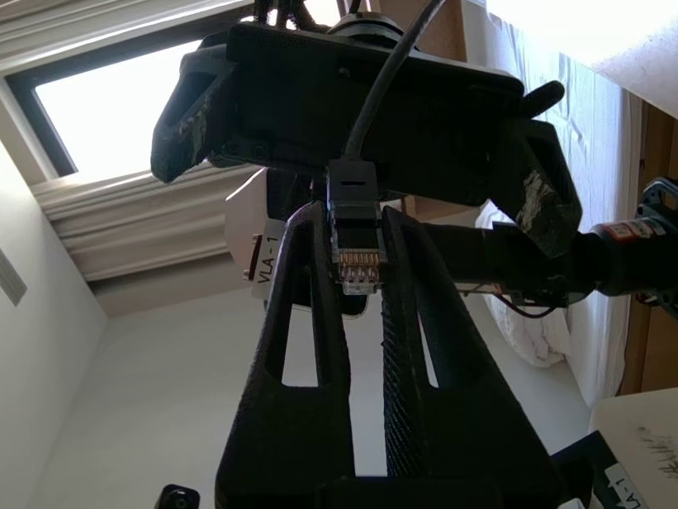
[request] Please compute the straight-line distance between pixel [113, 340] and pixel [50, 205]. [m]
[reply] 0.87 meters
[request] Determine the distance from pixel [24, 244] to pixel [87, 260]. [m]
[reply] 0.53 meters
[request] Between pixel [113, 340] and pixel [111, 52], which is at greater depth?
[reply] Pixel [113, 340]
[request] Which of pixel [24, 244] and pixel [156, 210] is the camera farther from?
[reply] Pixel [156, 210]
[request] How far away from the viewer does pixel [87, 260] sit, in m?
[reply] 3.09 meters
